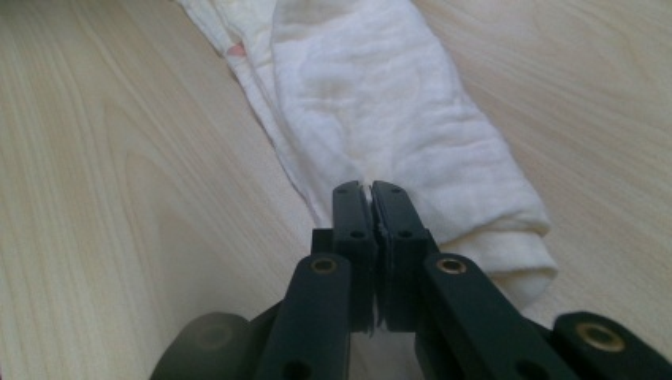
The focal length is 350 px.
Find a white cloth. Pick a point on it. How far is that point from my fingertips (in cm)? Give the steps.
Where the fingertips would meet: pixel (362, 216), depth ≈ 11.2 cm
White cloth: pixel (370, 114), depth ≈ 11.2 cm
Forward = object depth − fingertip depth = 11.2 − 11.2 = 0.0 cm
Right of the fingertips ≈ 0.3 cm
Down from the fingertips ≈ -3.3 cm
Total distance = √(forward² + right² + down²) = √(0.0² + 0.3² + (-3.3)²) = 3.3 cm
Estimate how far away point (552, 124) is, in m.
0.123
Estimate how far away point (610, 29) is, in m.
0.138
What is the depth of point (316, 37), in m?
0.137
